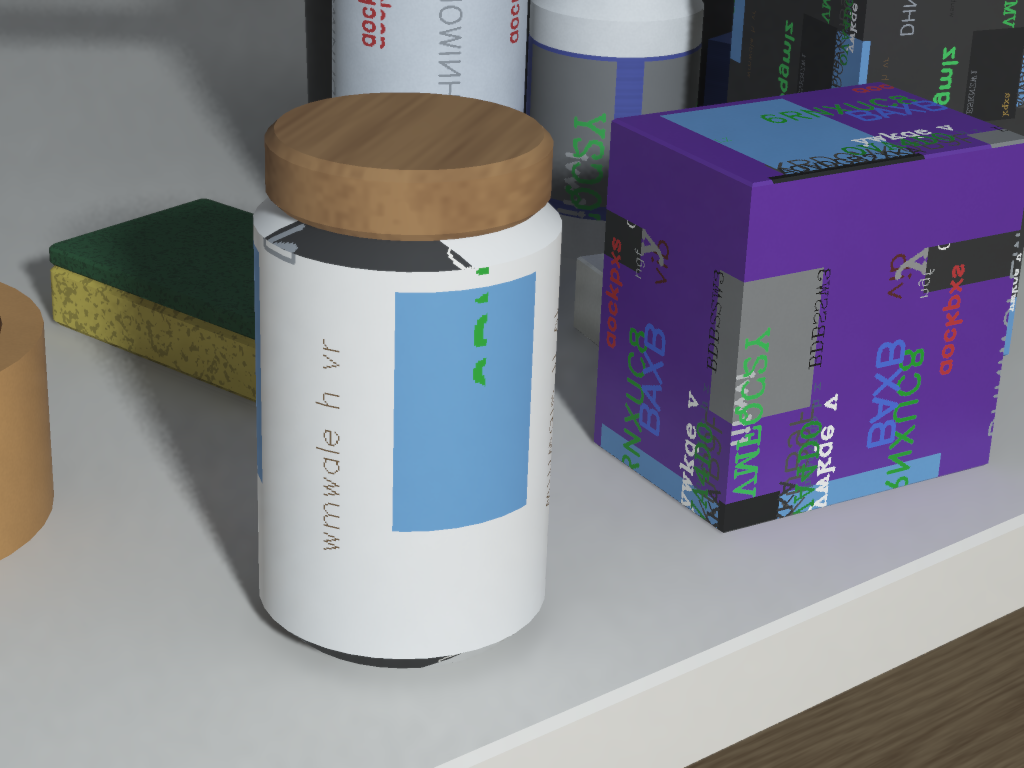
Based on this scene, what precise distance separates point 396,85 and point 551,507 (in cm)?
15.4

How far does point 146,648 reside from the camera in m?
0.469

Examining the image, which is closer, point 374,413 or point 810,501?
point 374,413

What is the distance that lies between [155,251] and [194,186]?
144 mm

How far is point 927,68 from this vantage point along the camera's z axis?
59.2cm

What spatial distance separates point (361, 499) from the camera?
17.43 inches

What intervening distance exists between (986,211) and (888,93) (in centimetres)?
5.3

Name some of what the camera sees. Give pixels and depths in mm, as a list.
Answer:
- box (804, 297): 514 mm

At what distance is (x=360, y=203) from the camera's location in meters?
0.420

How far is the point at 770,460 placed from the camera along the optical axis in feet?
1.734

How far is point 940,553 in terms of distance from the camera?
526 millimetres

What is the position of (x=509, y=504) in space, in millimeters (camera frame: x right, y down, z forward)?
(-1, 26, 454)

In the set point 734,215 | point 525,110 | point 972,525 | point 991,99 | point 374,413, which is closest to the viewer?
point 374,413

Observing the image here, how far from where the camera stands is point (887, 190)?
516 mm

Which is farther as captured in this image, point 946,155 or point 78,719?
point 946,155

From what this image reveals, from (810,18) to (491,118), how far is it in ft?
0.598

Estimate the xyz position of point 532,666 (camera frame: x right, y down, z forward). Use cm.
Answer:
(0.5, 6.3, 46.8)

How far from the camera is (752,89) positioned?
64.0 cm
